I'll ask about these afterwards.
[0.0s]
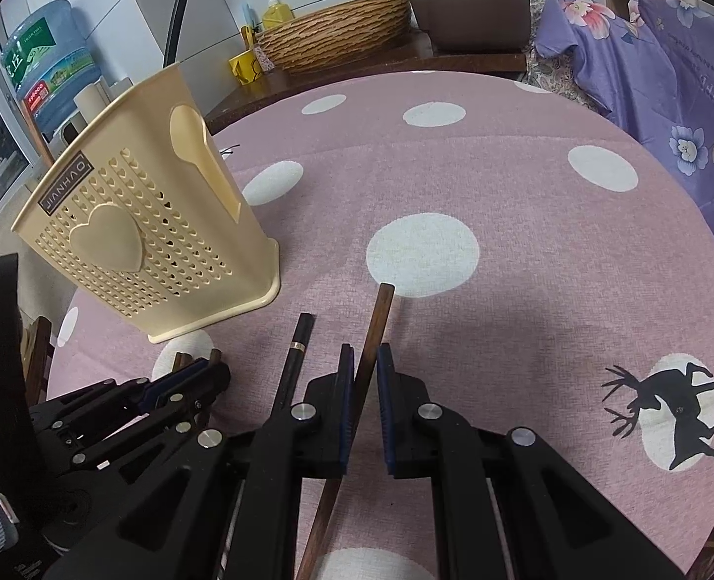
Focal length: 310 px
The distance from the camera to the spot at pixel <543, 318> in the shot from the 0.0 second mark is 13.8 centimeters.
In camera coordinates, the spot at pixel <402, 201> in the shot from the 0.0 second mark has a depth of 21.8 centimeters.
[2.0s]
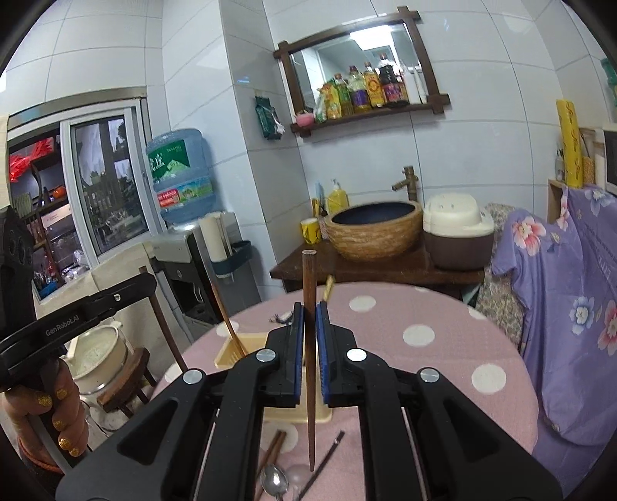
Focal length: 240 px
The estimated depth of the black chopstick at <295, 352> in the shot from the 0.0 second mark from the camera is 16.6 centimeters.
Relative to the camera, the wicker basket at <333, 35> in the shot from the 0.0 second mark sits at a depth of 44.0 centimeters.
